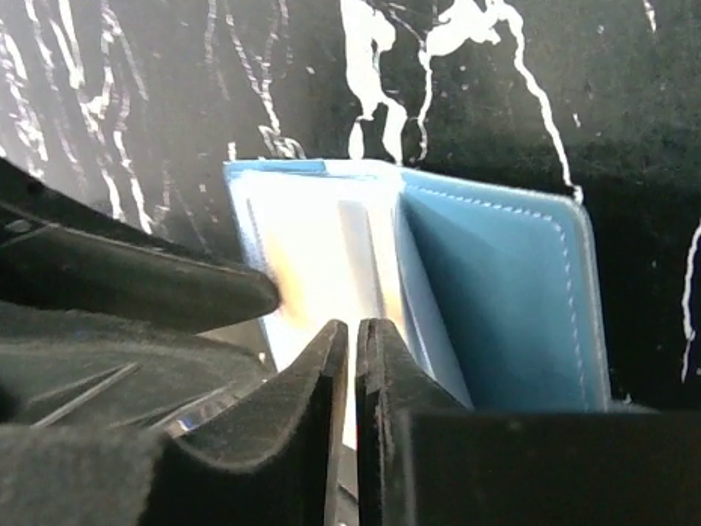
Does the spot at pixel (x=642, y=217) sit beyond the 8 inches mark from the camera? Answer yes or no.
no
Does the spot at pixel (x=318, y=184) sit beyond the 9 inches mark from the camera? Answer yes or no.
no
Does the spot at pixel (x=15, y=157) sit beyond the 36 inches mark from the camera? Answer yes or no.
no
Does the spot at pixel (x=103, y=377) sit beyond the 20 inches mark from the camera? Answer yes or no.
no
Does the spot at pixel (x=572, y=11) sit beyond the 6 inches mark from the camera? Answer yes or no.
no
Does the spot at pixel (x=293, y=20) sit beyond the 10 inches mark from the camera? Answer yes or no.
no
